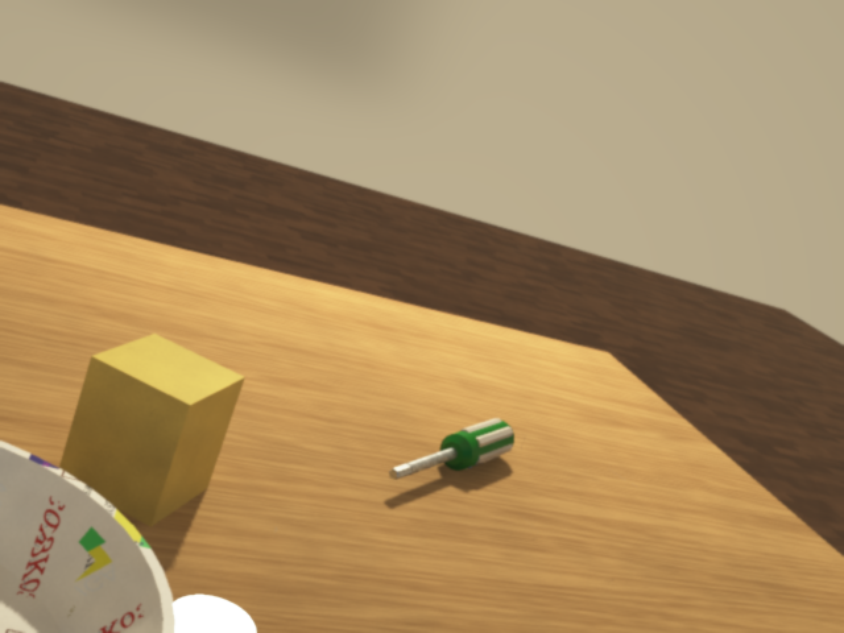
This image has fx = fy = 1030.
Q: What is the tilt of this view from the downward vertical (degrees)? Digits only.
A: 74
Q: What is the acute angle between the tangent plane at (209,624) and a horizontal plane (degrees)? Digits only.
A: 0
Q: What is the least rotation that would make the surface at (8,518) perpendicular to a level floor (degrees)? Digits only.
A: 39
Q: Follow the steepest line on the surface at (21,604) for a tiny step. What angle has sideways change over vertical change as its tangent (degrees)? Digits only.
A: 90
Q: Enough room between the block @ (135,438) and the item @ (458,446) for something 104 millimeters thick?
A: no
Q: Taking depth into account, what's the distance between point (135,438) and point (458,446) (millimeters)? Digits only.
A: 157
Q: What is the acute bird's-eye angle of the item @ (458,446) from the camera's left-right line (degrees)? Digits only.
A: 57
